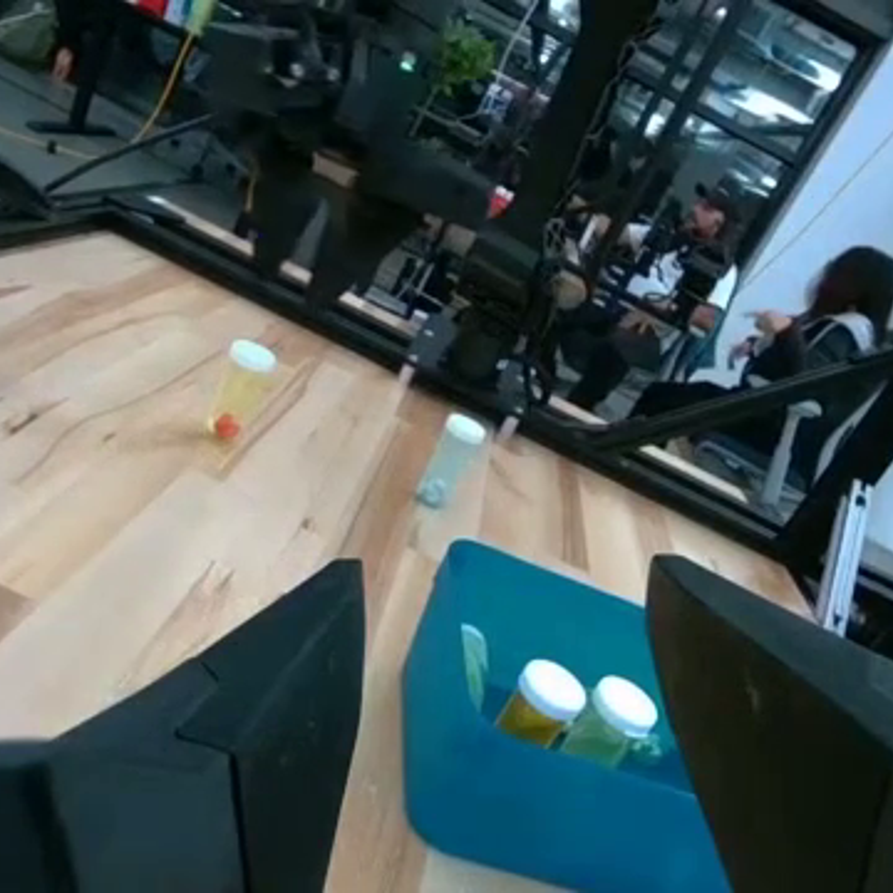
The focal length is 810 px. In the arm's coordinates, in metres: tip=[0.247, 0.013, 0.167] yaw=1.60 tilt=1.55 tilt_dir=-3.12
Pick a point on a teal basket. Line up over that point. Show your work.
Teal basket: at (581, 827)
Where the gripper would land: below the picture
Gap right in the picture ≈ 0.121 m
Gap up in the picture ≈ 0.140 m
Picture right, in the arm's axes = (cos(yaw), sin(yaw)) = (cos(1.60), sin(1.60)) = (-0.029, 1.000)
Picture up, in the arm's axes = (-sin(yaw), cos(yaw)) = (-1.000, -0.029)
Move = gap right × picture right + gap up × picture up = 0.121 × (-0.029, 1.000) + 0.140 × (-1.000, -0.029) = (-0.144, 0.117) m
New position = tip + move = (0.247, 0.013) + (-0.144, 0.117) = (0.103, 0.130) m
Length of the move = √((-0.144)² + 0.117²) = 0.186 m
Lined up before the move (within 0.02 m)? 0.186 ≥ 0.02, so no
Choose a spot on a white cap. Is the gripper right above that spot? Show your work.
White cap: at (549, 685)
Where the gripper would land: below the picture
Gap right in the picture ≈ 0.093 m
Gap up in the picture ≈ 0.170 m
Picture right, in the arm's axes = (cos(yaw), sin(yaw)) = (cos(1.60), sin(1.60)) = (-0.029, 1.000)
Picture up, in the arm's axes = (-sin(yaw), cos(yaw)) = (-1.000, -0.029)
Move = gap right × picture right + gap up × picture up = 0.093 × (-0.029, 1.000) + 0.170 × (-1.000, -0.029) = (-0.173, 0.088) m
New position = tip + move = (0.247, 0.013) + (-0.173, 0.088) = (0.074, 0.101) m
Length of the move = √((-0.173)² + 0.088²) = 0.194 m
Lined up (within 0.02 m)? 0.194 ≥ 0.02, so no
